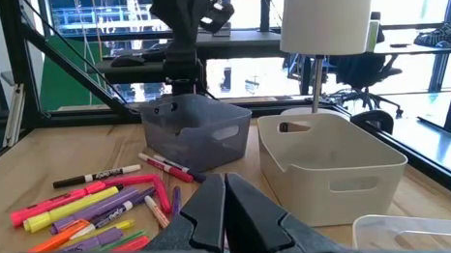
[request] As the gripper's camera sees it, which way, up or down, to aim at the orange marker @ (56, 241)?
A) down
B) up
[reply] A
[request] Check the distance from my fingertips to the red marker @ (67, 198).
A) 0.37 meters
B) 0.63 meters
[reply] A
[request] Is the orange marker @ (56, 241) to your left, gripper-wise?
A) No
B) Yes
[reply] B
[request] Would moving the gripper 0.13 meters in its pointing direction leave it still before the orange marker @ (56, 241)?
A) No
B) Yes
[reply] B
